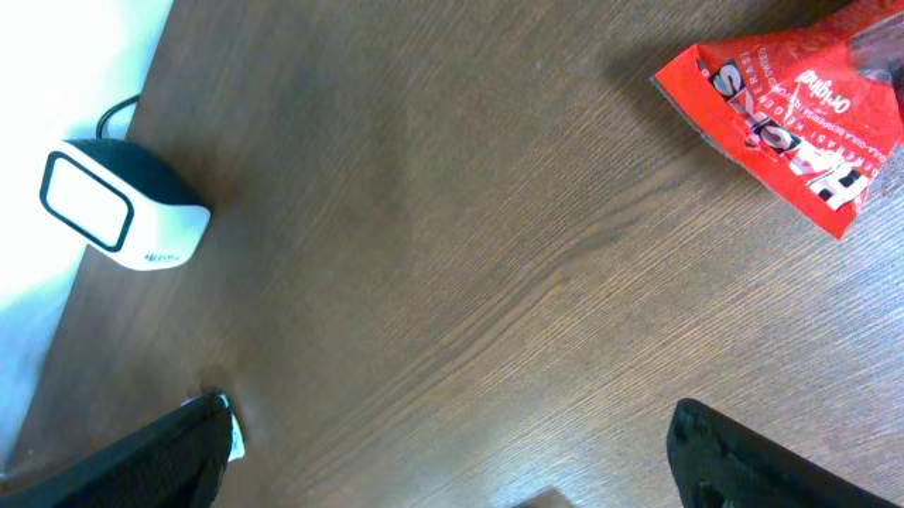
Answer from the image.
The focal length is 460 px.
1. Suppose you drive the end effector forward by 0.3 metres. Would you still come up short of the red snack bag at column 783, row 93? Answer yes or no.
No
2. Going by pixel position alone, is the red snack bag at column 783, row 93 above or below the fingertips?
In the frame, the red snack bag at column 783, row 93 is above the fingertips.
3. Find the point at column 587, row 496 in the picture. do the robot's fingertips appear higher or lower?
In the picture, the robot's fingertips appear higher than the point at column 587, row 496.
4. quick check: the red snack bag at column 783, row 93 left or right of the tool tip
Right, no doubt.
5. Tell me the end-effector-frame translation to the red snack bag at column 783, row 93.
It's 0.153 metres right, 0.051 metres up and 0.150 metres forward.
